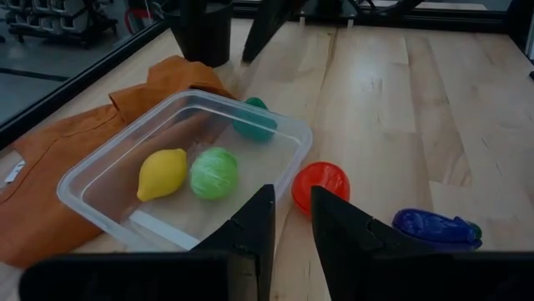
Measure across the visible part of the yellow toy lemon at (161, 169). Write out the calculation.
Physical span ≈ 4.6 cm
Opposite edges: (161, 150), (161, 196)
Span in pixels = 196 − 150 = 46 px
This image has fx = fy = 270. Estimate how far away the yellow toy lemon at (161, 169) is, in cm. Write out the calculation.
Distance from the camera = focal length × physical span / span in pixels = 270 × 4.6 / 46 = 27.0 cm
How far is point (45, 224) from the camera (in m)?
0.243
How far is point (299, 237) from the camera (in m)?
0.251
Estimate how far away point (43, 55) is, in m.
2.554
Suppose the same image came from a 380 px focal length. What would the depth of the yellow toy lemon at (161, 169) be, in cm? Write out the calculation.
Distance from the camera = focal length × physical span / span in pixels = 380 × 4.6 / 46 = 38.0 cm
